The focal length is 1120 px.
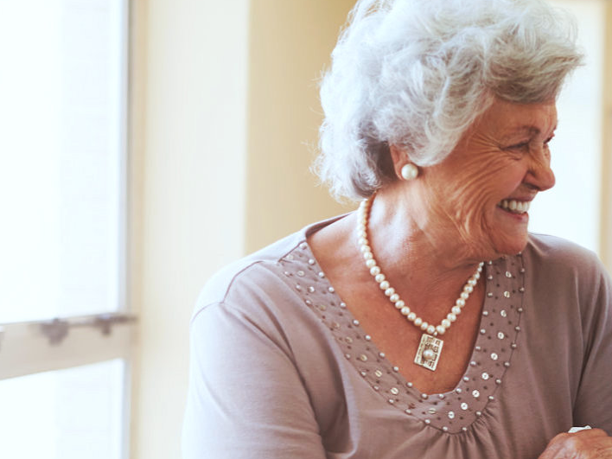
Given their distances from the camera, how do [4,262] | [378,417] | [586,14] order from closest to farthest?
[378,417], [4,262], [586,14]

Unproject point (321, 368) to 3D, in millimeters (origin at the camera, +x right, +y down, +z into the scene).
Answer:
(19, 162, 1301)

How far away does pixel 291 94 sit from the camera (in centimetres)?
263

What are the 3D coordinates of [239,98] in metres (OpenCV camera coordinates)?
(-0.14, -0.28, 2.41)

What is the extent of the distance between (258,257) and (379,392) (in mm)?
227

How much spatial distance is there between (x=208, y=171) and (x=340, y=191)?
102 centimetres

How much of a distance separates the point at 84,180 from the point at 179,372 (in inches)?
19.1

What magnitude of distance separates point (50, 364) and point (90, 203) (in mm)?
369

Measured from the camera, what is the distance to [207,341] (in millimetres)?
1301

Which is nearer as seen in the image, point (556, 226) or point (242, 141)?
point (242, 141)

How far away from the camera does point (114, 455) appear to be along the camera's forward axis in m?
2.59

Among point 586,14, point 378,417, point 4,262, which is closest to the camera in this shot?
point 378,417

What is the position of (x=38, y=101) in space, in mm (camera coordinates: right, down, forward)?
(-539, -259, 2333)

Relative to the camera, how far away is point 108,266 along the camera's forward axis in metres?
2.54

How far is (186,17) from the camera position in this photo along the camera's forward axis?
8.15 feet

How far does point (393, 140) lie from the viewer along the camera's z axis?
135 centimetres

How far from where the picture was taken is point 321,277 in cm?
136

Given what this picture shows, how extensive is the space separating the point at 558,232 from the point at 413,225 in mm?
6410

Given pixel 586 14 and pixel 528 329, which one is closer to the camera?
pixel 528 329

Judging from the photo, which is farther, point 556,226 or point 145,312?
point 556,226

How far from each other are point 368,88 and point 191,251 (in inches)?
48.9

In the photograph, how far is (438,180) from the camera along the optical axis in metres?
1.34

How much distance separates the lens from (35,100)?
2.32 metres
